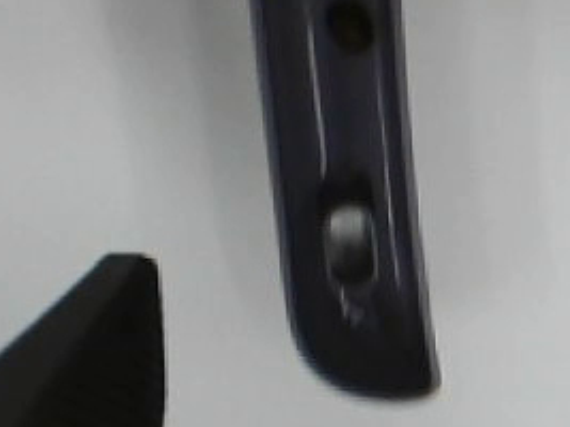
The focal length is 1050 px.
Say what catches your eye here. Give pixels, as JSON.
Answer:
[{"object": "pan handle", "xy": [329, 54]}]

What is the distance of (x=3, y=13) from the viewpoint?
211mm

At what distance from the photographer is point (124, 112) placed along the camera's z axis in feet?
0.73

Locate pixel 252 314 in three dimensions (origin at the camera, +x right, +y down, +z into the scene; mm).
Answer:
(-7, 22, 246)

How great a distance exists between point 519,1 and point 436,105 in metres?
0.03

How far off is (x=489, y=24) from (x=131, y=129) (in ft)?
0.26

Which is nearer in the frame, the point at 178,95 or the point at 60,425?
the point at 60,425

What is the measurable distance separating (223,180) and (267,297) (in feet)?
0.10

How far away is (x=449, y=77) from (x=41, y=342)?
5.46 inches

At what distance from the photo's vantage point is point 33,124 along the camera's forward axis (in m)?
0.22

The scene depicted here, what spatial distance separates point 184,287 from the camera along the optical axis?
24.2 cm

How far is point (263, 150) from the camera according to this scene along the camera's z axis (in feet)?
0.74

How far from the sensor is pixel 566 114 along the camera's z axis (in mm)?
225

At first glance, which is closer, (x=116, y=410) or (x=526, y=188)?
(x=116, y=410)

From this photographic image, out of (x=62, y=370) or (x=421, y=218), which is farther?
(x=421, y=218)

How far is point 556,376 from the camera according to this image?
0.845ft

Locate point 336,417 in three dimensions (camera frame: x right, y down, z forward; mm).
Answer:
(13, 47, 260)

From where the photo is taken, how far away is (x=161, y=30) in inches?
8.39
